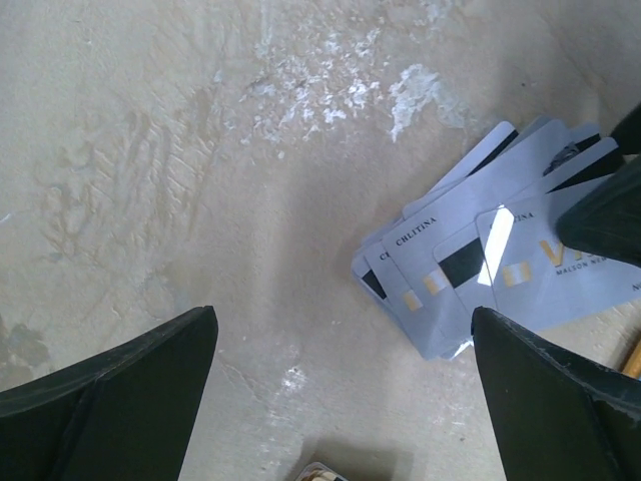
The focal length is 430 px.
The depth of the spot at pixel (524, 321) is 6.7 inches.
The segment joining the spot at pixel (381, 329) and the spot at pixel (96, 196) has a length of 5.4 inches.
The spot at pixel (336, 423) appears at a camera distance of 8.0 inches.
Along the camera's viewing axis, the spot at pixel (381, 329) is 7.7 inches out.
